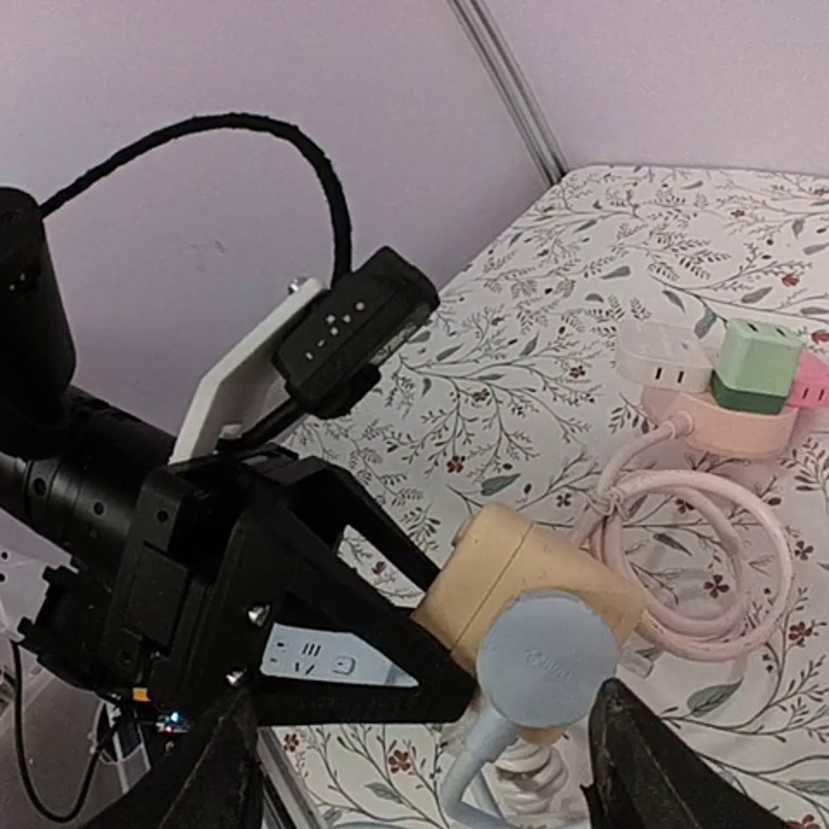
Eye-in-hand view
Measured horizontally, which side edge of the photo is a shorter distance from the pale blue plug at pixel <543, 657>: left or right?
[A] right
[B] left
A
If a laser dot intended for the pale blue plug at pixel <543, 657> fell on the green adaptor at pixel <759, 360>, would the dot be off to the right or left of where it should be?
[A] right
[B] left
A
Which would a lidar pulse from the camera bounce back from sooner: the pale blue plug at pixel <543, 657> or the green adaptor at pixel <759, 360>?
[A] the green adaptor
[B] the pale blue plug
B
